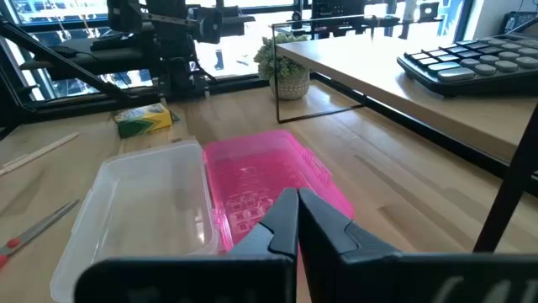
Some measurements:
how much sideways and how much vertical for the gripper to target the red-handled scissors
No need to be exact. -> Translate 29 centimeters to the left and 14 centimeters down.
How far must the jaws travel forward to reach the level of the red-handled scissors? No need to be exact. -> 14 centimeters in the pointing direction.
